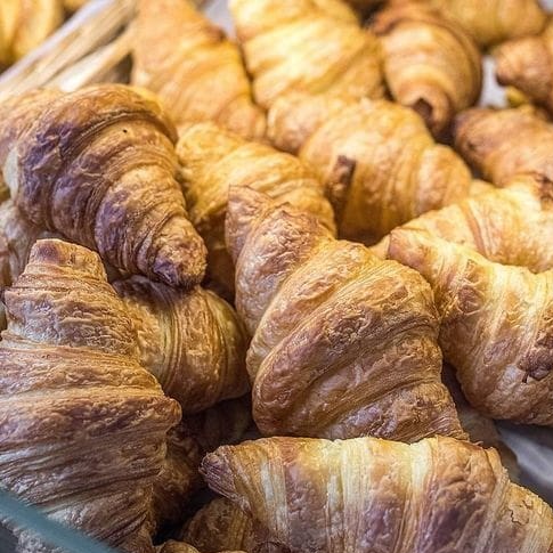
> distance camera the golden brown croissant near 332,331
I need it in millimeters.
470 mm from the camera.
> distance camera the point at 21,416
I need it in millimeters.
439 mm from the camera.
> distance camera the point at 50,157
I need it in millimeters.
516 mm from the camera.
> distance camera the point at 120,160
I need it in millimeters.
527 mm from the camera.
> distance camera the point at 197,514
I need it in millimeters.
521 mm from the camera.
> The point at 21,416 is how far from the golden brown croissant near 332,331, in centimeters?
About 11.6 cm, straight-line.
